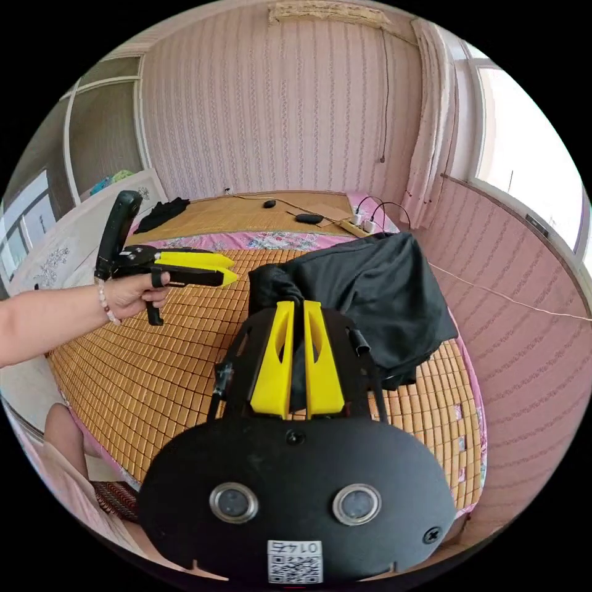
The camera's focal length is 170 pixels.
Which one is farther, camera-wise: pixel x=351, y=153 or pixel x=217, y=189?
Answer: pixel x=217, y=189
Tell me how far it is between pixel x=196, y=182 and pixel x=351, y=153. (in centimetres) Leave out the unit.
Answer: 159.9
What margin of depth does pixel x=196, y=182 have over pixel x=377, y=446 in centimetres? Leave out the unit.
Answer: 137.0
